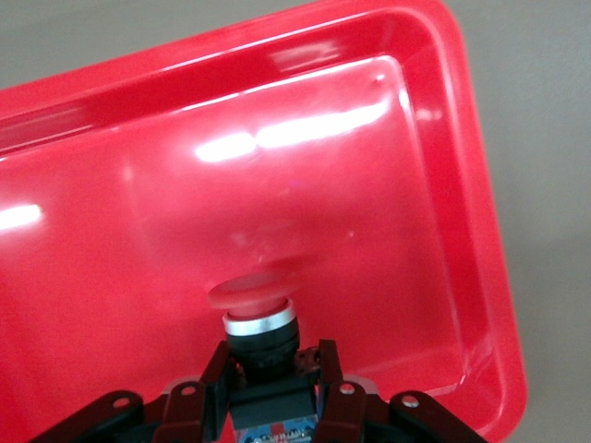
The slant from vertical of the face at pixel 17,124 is 14°.
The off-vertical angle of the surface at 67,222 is 89°.
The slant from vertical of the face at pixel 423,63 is 21°.
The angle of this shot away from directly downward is 7°.
